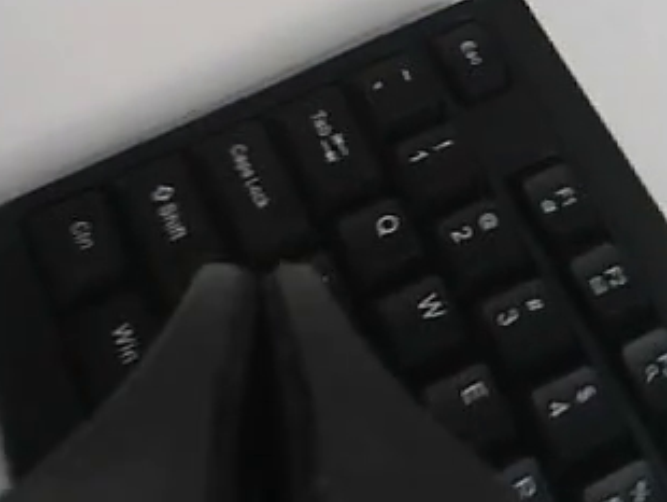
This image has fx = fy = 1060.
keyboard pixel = 526,272
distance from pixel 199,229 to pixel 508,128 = 72 mm
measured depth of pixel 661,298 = 227 mm
